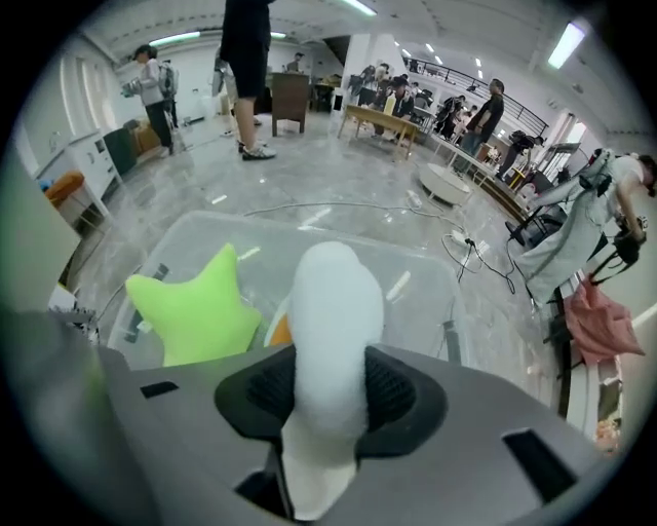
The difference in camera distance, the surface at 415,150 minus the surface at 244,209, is 60.1 inches.
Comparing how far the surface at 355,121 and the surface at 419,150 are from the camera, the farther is the surface at 355,121.
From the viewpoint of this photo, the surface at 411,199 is 40.9 inches away.
